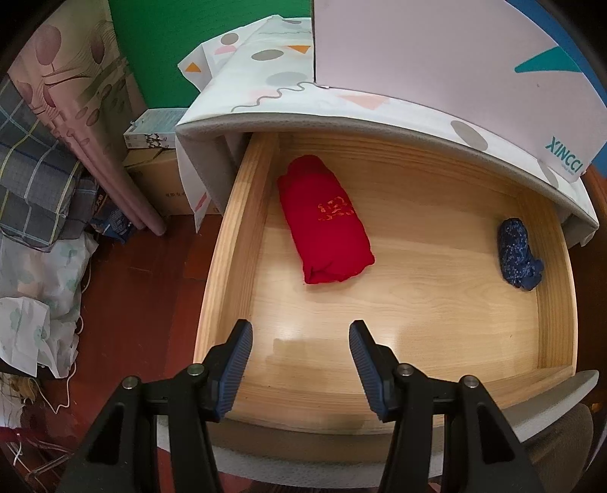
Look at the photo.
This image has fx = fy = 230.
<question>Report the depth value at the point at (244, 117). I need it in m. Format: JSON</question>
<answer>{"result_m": 0.123}</answer>
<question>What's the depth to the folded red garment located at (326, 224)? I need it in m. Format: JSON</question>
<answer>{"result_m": 0.195}</answer>
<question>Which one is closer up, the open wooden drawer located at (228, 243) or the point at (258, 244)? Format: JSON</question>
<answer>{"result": "open wooden drawer located at (228, 243)"}</answer>
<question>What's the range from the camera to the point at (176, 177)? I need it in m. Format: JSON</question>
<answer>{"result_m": 0.479}</answer>
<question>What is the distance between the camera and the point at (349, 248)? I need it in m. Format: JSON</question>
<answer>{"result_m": 0.188}</answer>
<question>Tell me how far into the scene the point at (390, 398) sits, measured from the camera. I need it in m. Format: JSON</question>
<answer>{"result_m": 0.068}</answer>
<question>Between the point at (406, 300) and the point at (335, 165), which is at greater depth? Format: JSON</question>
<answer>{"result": "point at (335, 165)"}</answer>
